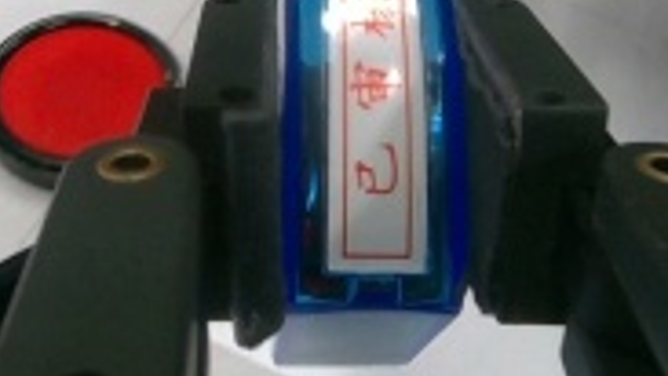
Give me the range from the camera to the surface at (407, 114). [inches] around 3.9 in
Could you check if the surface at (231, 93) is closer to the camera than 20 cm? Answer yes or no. yes
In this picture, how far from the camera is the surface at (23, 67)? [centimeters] around 25.9 cm
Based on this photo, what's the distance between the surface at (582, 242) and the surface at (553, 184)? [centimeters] around 0.7 cm
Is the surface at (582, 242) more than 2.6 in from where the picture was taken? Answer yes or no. yes
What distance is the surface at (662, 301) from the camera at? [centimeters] around 6.7 cm
